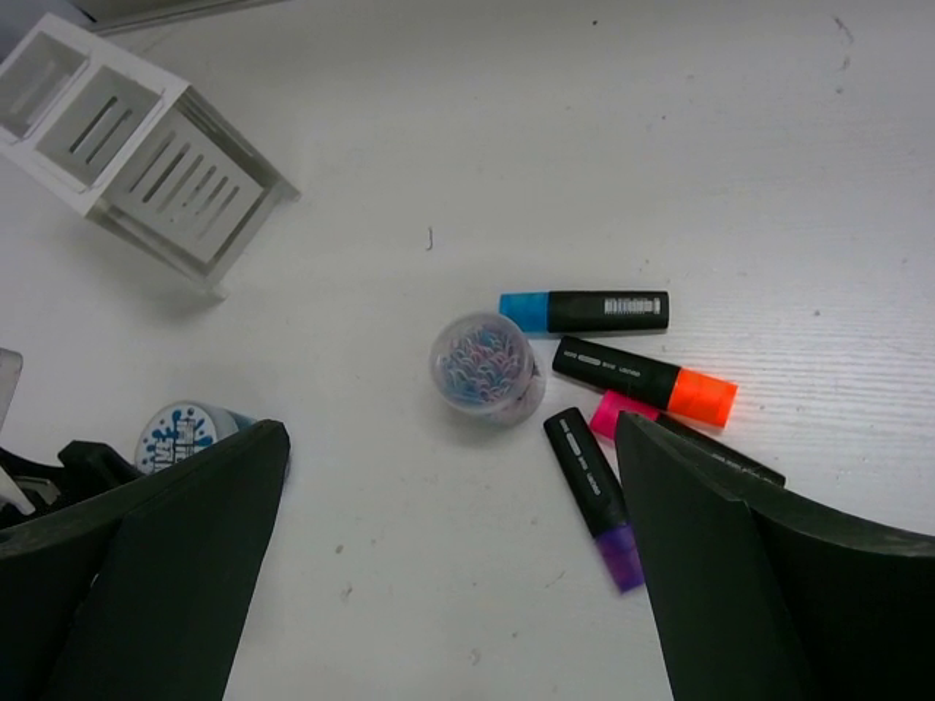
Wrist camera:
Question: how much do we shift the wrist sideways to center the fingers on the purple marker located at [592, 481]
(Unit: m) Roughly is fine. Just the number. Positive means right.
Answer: +0.07

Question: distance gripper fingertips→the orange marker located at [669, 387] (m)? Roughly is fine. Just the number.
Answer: 0.22

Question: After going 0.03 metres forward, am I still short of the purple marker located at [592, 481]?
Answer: Yes.

